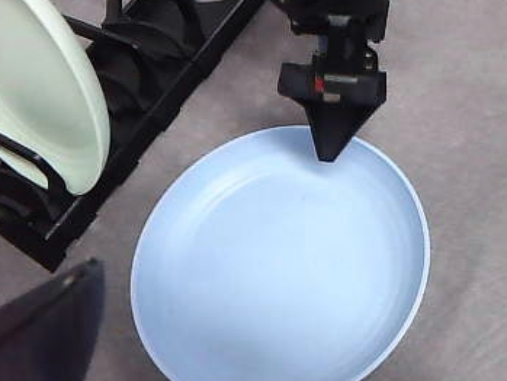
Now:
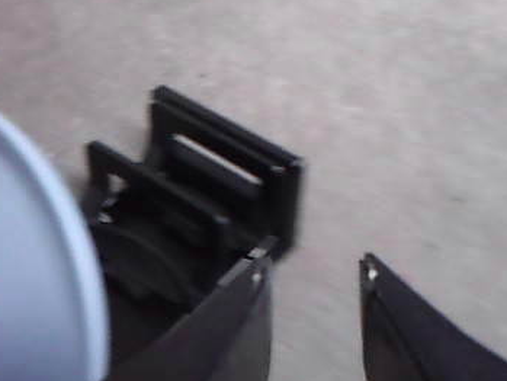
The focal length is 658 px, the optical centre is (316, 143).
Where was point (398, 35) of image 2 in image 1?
out of view
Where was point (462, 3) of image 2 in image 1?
out of view
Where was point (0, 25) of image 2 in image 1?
out of view
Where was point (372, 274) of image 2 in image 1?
on the gripper
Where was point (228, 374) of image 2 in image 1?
on the gripper
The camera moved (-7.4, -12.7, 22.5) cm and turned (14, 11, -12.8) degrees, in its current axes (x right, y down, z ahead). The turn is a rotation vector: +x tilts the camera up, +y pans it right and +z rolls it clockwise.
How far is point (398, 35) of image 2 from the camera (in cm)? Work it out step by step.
Same point in image 1: out of view, so can't triangulate
Estimated depth ≈ 64.8 cm
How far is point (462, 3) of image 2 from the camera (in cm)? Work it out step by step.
Same point in image 1: out of view, so can't triangulate
Estimated depth ≈ 70.1 cm
